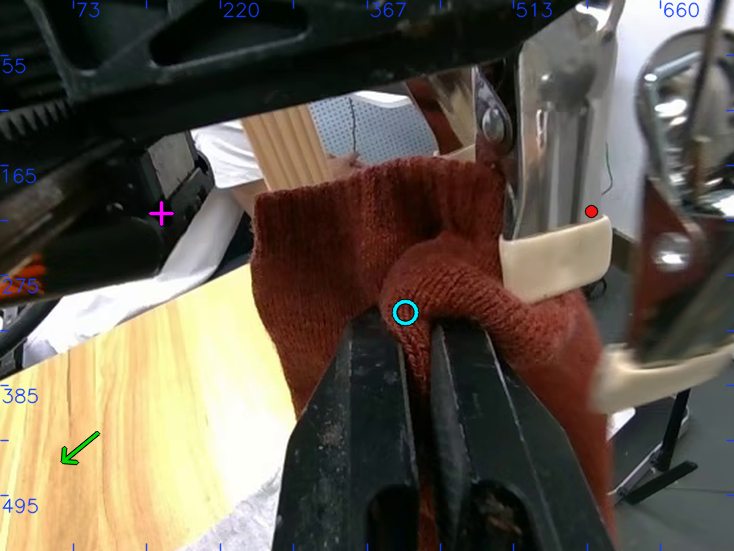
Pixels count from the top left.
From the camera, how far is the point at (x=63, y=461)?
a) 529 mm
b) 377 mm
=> b
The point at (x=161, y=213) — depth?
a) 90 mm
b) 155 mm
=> a
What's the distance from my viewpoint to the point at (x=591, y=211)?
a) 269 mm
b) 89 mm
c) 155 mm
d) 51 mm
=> b
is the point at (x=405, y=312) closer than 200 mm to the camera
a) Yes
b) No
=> a
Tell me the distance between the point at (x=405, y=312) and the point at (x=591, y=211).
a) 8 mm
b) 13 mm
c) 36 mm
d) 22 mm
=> c
